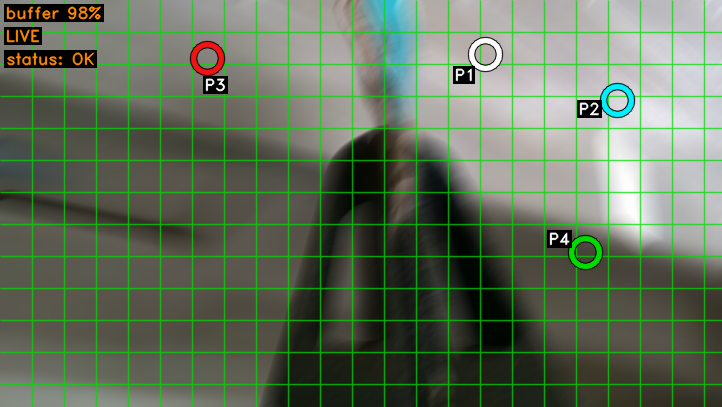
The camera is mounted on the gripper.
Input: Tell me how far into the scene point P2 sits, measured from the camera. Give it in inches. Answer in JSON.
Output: {"result_in": 15.1}
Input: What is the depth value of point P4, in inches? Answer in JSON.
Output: {"result_in": 13.8}
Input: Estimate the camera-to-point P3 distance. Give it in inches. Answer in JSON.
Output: {"result_in": 10.5}
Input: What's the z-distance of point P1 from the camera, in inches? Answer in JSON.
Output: {"result_in": 13.7}
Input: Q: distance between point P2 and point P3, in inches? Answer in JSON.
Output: {"result_in": 9.7}
